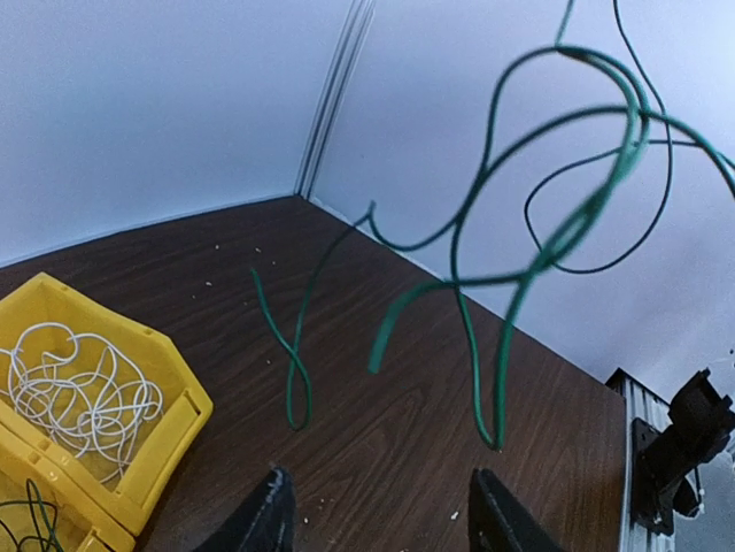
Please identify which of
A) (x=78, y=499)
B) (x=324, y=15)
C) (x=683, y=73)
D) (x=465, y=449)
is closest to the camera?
(x=78, y=499)

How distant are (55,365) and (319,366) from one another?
255 millimetres

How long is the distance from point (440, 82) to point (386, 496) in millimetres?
605

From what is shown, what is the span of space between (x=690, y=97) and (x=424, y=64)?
441 mm

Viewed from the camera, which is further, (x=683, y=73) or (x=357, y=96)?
(x=357, y=96)

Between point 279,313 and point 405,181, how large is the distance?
369 millimetres

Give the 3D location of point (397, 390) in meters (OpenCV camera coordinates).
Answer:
(0.022, 0.106, 0.388)

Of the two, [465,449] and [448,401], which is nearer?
[465,449]

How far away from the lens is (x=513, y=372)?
0.481m

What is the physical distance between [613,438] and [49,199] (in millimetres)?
785

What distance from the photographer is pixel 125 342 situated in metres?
0.237

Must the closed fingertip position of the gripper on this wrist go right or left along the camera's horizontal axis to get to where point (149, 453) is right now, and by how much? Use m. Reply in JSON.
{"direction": "left", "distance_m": 0.145}

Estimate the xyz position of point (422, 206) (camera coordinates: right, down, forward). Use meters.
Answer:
(0.080, -0.144, 0.674)

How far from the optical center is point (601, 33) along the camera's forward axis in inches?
16.85

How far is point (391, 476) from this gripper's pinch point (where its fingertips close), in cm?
23.1

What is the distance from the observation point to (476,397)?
415 millimetres

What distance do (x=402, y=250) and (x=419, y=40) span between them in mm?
381

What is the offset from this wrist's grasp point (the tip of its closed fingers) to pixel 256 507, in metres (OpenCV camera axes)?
(-0.027, -0.006, -0.023)

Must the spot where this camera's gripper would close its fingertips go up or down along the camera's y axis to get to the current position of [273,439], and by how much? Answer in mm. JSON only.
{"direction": "down", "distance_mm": 71}

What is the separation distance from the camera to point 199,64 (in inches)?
17.13

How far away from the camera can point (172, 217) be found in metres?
0.537

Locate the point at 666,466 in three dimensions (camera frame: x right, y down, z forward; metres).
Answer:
(0.351, 0.216, 0.342)

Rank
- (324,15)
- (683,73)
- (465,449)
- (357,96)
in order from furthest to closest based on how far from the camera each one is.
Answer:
(357,96) → (324,15) → (683,73) → (465,449)

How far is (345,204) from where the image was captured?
30.06 inches

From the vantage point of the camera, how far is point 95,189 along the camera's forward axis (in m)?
0.404

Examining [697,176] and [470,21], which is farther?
[470,21]

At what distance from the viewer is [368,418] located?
345 millimetres
